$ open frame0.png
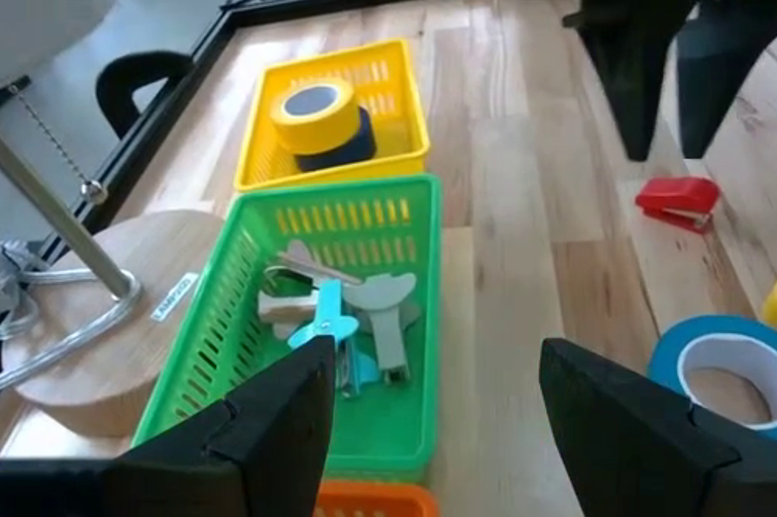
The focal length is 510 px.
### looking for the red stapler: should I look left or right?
right

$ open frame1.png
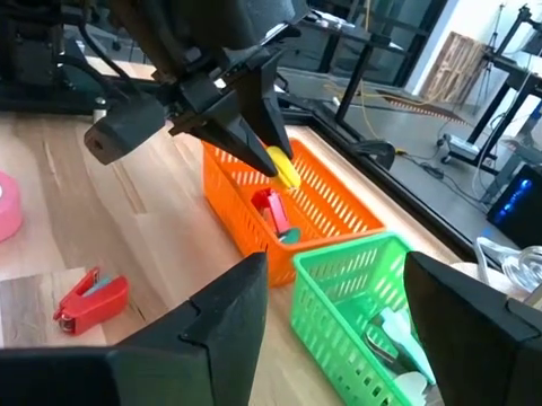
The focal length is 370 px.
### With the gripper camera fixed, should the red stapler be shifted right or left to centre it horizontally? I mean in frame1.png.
right

